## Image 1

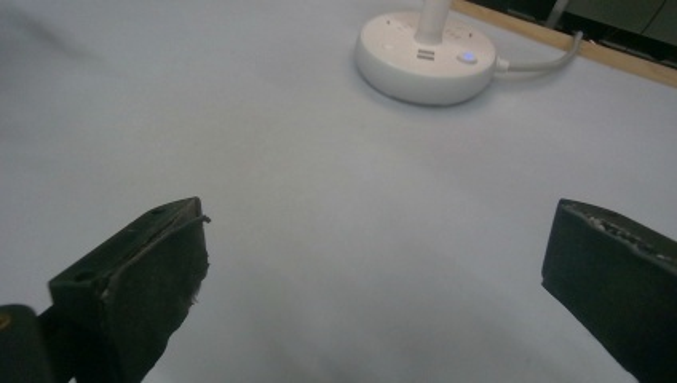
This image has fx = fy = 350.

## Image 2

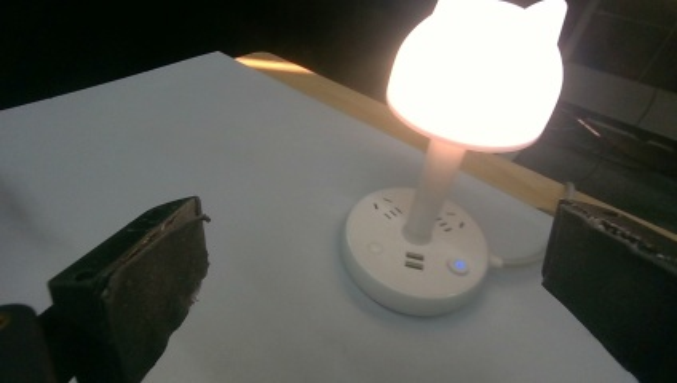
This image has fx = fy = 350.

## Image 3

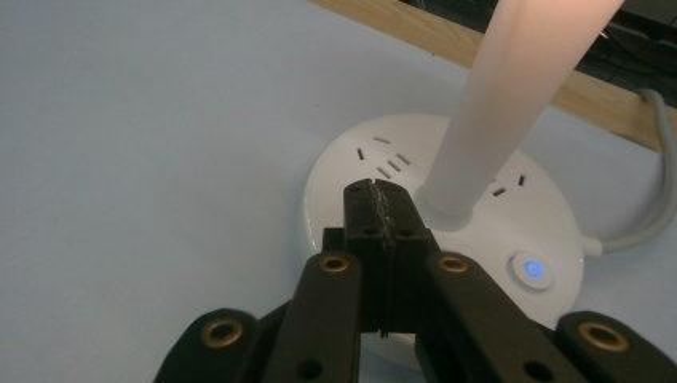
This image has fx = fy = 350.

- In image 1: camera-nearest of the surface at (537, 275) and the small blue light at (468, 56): The surface at (537, 275)
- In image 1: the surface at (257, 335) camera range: 15.7cm
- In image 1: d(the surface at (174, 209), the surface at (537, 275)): 18.3cm
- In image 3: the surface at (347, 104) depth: 22.1cm
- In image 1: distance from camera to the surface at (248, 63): 30.6cm
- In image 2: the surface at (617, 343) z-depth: 6.7cm
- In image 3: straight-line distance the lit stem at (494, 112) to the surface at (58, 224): 18.5cm
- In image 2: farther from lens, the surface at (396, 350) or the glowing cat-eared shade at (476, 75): The surface at (396, 350)
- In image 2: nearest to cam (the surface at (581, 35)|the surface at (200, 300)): The surface at (200, 300)
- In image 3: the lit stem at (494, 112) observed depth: 9.1cm
